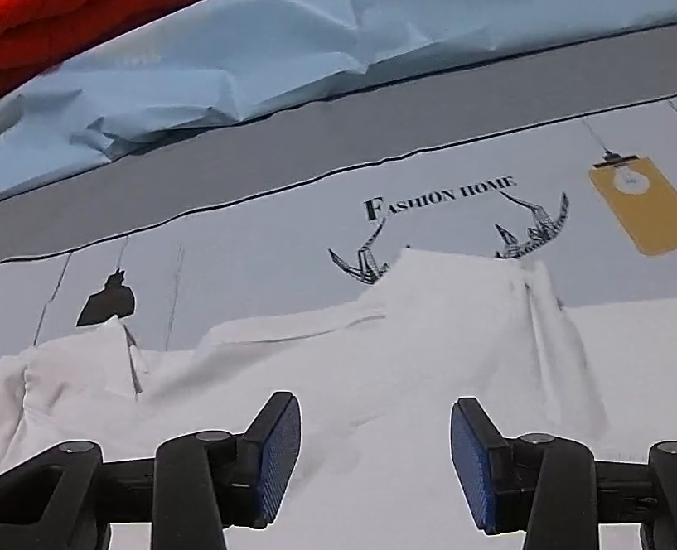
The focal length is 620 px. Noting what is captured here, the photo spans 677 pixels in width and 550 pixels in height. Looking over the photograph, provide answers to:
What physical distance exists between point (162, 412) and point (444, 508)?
208mm

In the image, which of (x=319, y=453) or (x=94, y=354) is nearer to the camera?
(x=319, y=453)

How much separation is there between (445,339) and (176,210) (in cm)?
32.6

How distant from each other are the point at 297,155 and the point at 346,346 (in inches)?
10.43

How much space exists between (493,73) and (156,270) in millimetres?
413

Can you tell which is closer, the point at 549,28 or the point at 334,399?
the point at 334,399

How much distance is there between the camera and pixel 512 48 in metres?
0.656

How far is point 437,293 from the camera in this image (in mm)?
427

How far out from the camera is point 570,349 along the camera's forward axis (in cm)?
36.3

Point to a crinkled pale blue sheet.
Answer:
(300,42)

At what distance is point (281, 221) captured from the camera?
21.26 inches

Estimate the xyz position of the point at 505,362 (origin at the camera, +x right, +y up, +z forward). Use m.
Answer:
(0.103, -0.054, 0.370)

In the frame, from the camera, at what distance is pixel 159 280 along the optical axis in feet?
1.728

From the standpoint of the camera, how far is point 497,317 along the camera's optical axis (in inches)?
15.58

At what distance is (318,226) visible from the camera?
0.521m

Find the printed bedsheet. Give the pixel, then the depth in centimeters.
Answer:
(217, 224), 56.2 centimeters

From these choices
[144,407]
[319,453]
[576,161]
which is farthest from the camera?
[576,161]

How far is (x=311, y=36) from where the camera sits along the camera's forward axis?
0.672 metres

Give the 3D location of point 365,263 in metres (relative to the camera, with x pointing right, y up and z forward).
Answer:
(0.020, 0.009, 0.473)
